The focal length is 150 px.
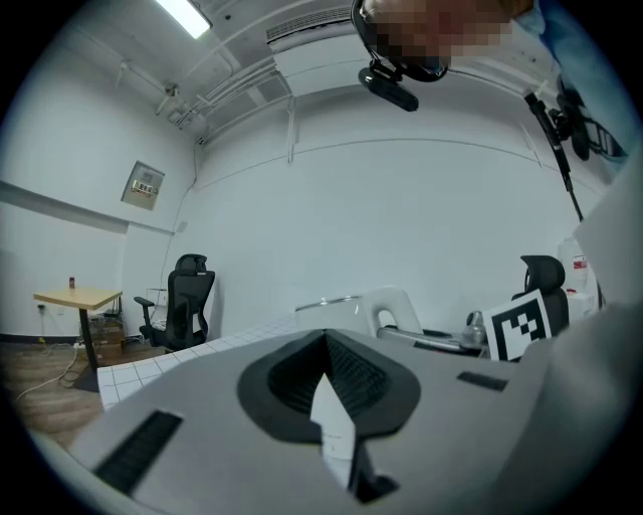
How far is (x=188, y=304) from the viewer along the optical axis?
843 mm

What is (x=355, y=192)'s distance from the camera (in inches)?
40.40

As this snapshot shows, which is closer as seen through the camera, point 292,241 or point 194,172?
point 292,241

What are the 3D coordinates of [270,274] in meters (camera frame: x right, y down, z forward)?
(-0.384, 0.128, 1.112)

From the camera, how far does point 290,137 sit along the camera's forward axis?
118.3cm

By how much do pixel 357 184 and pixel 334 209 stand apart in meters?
0.258

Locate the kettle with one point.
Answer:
[331,308]

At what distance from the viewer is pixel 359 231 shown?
0.997 meters

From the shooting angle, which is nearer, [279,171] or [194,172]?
[279,171]

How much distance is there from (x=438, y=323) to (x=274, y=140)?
2070 mm

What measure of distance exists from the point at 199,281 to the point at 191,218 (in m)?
1.001

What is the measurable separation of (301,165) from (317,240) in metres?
0.674

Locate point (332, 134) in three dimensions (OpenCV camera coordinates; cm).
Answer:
(9.4, -108.5, 111.5)

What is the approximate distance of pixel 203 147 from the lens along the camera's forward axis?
5.066 feet

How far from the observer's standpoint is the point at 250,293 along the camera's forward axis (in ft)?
3.732

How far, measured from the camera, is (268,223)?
1157mm

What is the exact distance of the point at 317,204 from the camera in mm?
1080

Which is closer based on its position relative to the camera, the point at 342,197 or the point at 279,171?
the point at 342,197
